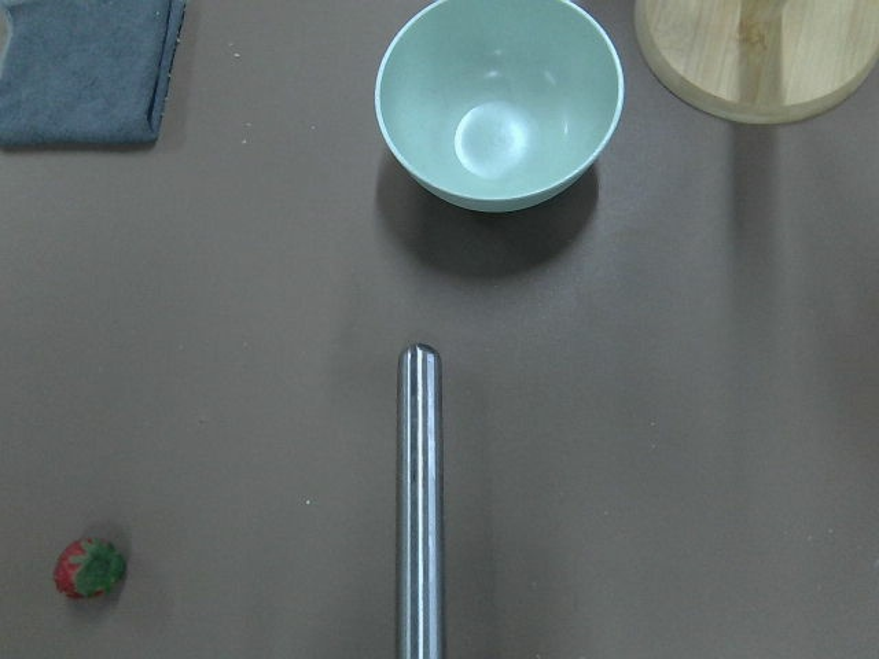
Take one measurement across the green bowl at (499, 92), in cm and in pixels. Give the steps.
True size ≈ 13.1 cm
Edge pixels: (375, 105), (621, 105)
Apparent size = 621 - 375 = 246 px
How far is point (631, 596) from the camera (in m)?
0.325
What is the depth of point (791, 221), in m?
0.367
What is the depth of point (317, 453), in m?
0.359
